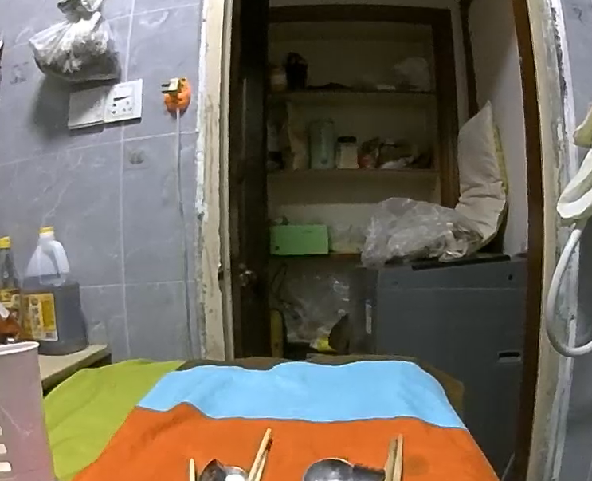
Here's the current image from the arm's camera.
Query: What distance is pixel x=290, y=48 from the camera at? Roughly is fine.
Result: 90 inches.
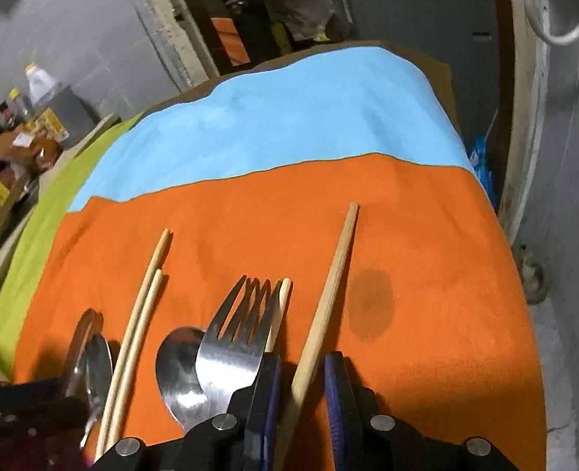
Query: What distance is the lone chopstick @ x=321, y=326 from the camera at? Roughly is fine.
Result: 5 inches.
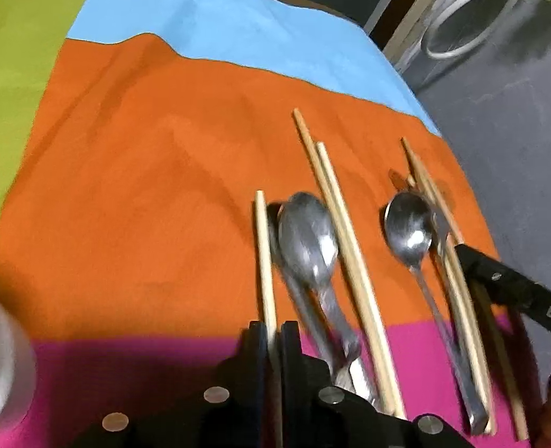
Query: What distance is the single spoon @ x=408, y=229 from the camera at? Roughly is fine.
Result: 7 inches.
